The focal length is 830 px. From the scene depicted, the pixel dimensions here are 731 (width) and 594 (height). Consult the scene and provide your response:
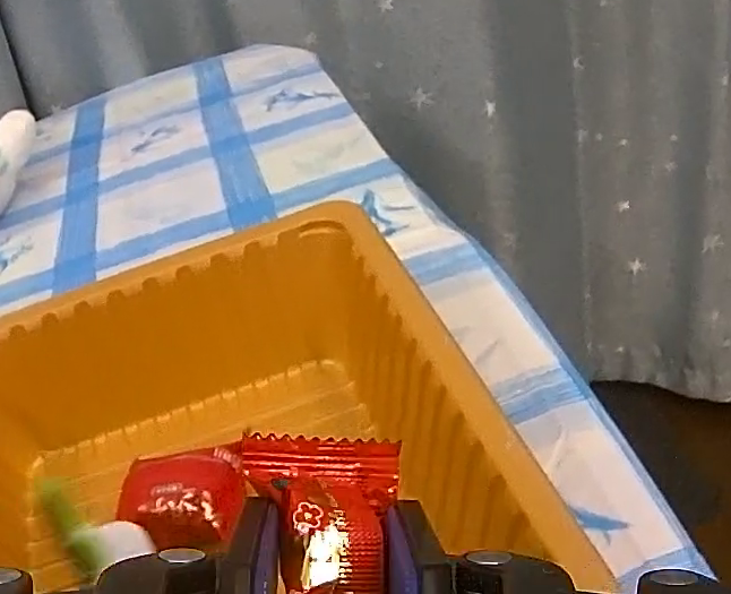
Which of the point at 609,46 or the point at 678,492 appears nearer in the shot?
the point at 609,46

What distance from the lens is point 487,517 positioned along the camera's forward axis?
0.250 metres

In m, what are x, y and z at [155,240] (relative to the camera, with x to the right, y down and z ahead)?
(-0.128, -0.035, 0.509)

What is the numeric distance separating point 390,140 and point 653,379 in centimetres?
62.5

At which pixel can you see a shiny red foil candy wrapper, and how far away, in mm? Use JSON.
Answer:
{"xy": [328, 549], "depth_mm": 129}

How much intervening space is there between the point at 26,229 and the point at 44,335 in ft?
0.788

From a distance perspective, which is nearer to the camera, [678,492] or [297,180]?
[297,180]

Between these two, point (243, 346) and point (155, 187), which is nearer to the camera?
point (243, 346)

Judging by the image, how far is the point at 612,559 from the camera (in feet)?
0.891

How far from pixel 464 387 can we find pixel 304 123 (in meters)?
0.378

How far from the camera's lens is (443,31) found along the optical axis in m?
0.857

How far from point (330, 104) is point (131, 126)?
0.581 feet

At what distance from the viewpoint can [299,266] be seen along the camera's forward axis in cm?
37.5

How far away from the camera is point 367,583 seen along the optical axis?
12.6 centimetres

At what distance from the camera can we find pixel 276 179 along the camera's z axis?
540mm

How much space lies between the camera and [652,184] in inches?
43.29

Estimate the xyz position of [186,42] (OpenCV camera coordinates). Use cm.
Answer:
(-17.9, -25.7, 81.7)

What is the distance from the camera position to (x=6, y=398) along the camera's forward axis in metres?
0.358
